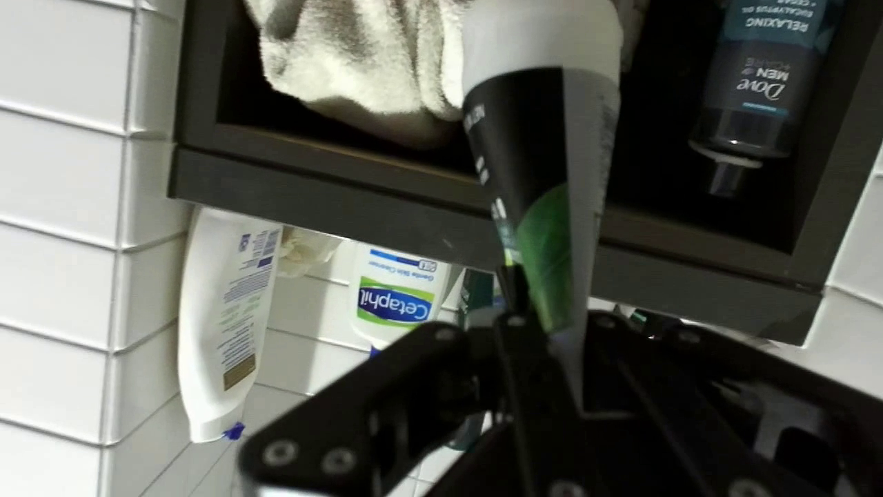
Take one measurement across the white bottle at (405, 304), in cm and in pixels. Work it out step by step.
True size ≈ 9.4 cm
Edges: (350, 292), (437, 312)
Size in the image = √((437 - 350)² + (312 - 292)²) = 89 px
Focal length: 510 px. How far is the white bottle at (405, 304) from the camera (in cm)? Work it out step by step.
Depth = focal length · true size / size in the image = 510 · 9.4 / 89 = 53.9 cm
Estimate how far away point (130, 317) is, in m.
0.352
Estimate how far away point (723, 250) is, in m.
0.329
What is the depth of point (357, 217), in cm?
34.3
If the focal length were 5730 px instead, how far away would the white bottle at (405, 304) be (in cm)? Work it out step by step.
Depth = focal length · true size / size in the image = 5730 · 9.4 / 89 = 605.2 cm
